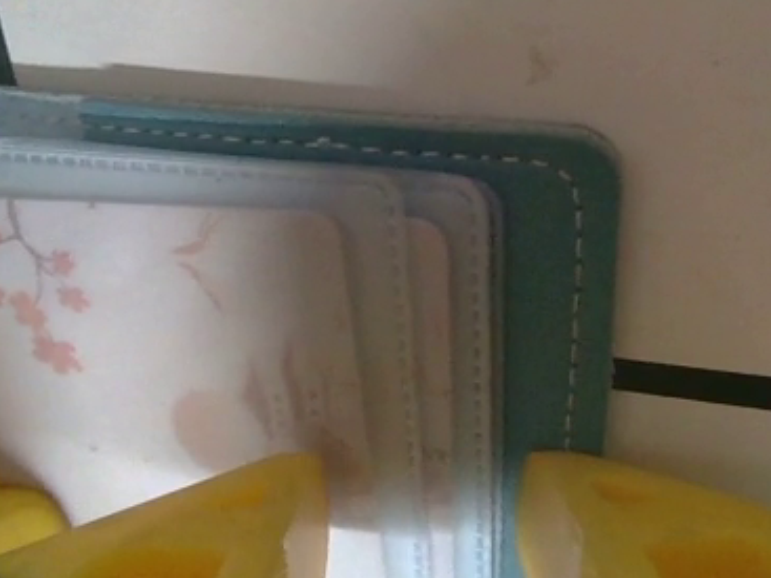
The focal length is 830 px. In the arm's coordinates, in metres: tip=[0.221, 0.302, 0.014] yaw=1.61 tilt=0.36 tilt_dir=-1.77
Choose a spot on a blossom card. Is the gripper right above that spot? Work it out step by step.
Blossom card: pixel (141, 326)
Where the gripper would land: (431, 494)
Gap right in the image ≈ -0.032 m
Gap up in the image ≈ 0.018 m
Image right, in the arm's axes = (cos(yaw), sin(yaw)) = (cos(1.61), sin(1.61)) = (-0.039, 0.999)
Image up, in the arm's axes = (-sin(yaw), cos(yaw)) = (-0.999, -0.039)
Move = gap right · image right + gap up · image up = -0.032 · (-0.039, 0.999) + 0.018 · (-0.999, -0.039) = (-0.017, -0.033) m
Target = tip + move = (0.221, 0.302) + (-0.017, -0.033) = (0.204, 0.269) m
Length of the move = √((-0.017)² + (-0.033)²) = 0.037 m
Lined up (within 0.02 m)? 0.037 ≥ 0.02, so no
